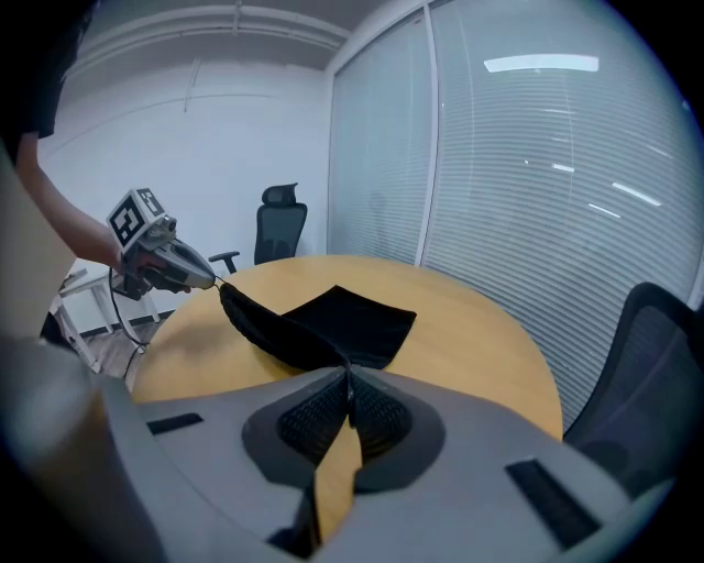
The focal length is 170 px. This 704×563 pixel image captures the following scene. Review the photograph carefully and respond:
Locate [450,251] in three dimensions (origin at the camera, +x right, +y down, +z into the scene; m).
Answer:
(0.415, -0.143, 0.646)

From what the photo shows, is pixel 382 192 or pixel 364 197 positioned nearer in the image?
pixel 382 192

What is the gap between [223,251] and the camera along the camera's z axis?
1.309 metres

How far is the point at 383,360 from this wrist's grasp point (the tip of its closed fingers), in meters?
0.176

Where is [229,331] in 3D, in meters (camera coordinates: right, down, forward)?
(-0.249, 0.094, 0.282)

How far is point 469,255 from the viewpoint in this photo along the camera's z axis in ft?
1.907

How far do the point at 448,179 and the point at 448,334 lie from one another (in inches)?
24.83

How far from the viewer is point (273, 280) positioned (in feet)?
1.680

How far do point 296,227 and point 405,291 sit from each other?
0.901 meters

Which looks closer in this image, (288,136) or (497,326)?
(497,326)

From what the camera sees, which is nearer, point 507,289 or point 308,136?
point 507,289

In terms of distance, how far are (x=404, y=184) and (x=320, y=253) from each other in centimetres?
113.2

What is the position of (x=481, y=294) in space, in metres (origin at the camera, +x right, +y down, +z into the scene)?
(0.502, 0.038, 0.560)

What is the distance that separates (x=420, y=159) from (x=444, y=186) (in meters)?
0.191

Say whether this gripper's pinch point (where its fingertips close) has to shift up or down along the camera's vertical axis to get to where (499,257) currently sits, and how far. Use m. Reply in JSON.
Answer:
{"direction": "up", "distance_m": 0.149}

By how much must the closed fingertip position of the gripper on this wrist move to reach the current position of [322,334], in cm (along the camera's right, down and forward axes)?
(-5.1, 4.3, 19.9)

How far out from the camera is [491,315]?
39.9cm

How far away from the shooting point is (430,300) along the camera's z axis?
0.457 meters

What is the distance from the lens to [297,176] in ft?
4.303

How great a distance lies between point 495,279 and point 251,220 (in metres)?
1.753

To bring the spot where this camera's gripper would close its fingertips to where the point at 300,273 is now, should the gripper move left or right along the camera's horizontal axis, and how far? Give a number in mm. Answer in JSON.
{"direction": "left", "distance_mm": 184}

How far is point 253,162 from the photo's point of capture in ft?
3.637

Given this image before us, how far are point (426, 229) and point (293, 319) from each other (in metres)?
0.687

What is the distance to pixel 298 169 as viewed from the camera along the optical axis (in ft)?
4.227

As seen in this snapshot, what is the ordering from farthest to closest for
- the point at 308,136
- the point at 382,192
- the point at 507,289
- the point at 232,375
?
the point at 308,136
the point at 382,192
the point at 507,289
the point at 232,375

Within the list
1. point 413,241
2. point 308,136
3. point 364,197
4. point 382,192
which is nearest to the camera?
point 413,241

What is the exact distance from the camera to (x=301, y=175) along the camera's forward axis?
1.321 m
